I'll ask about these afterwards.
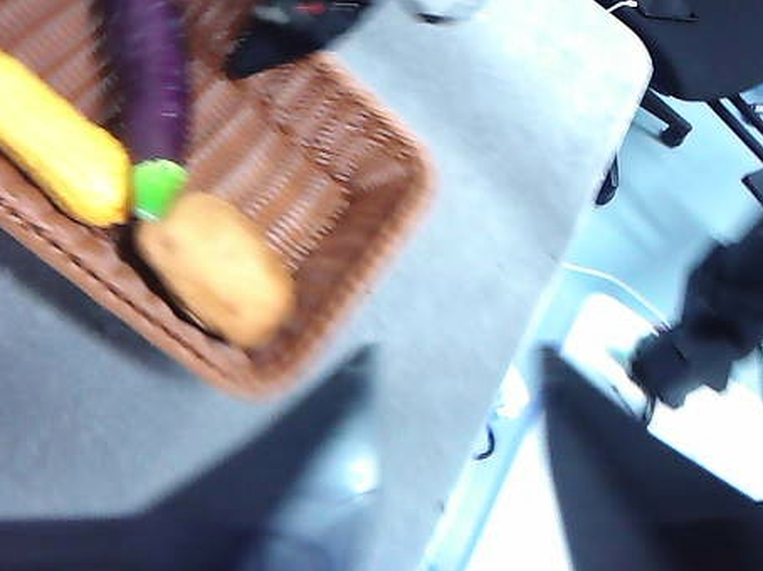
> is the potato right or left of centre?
Left
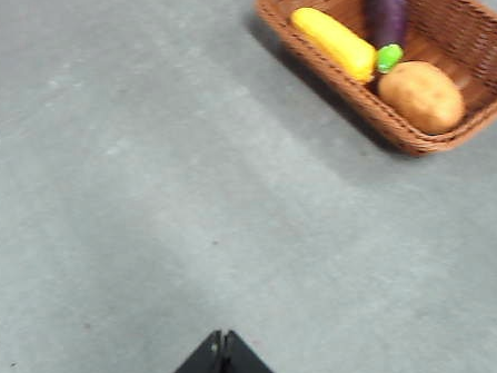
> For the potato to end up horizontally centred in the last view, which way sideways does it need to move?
Left
